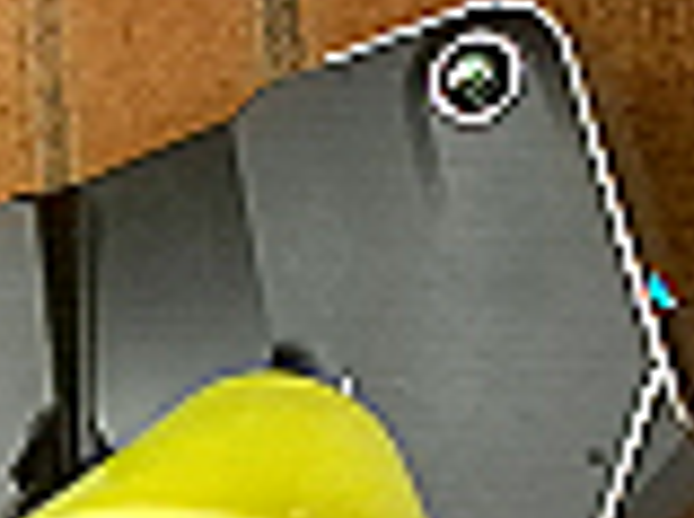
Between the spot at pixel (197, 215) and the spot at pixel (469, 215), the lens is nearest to the spot at pixel (469, 215).
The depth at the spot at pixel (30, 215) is 621 mm.
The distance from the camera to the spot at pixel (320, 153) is 525 mm.
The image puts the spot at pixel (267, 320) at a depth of 539 mm.
